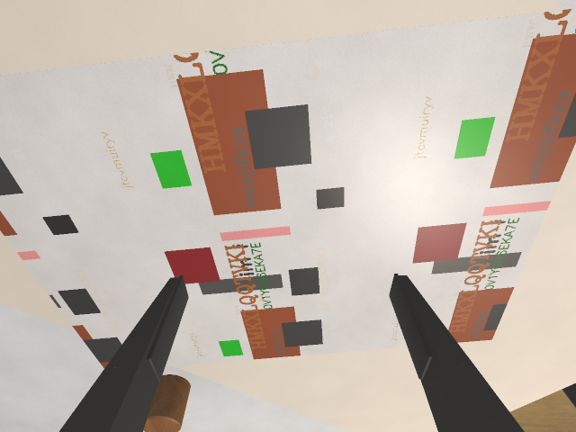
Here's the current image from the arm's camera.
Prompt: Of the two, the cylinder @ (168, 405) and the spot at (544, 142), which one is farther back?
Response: The cylinder @ (168, 405)

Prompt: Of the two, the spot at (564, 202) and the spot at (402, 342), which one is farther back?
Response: The spot at (402, 342)

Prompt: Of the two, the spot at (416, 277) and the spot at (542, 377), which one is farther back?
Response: The spot at (542, 377)

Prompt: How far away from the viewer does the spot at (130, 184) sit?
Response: 155mm

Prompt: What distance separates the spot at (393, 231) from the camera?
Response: 175mm

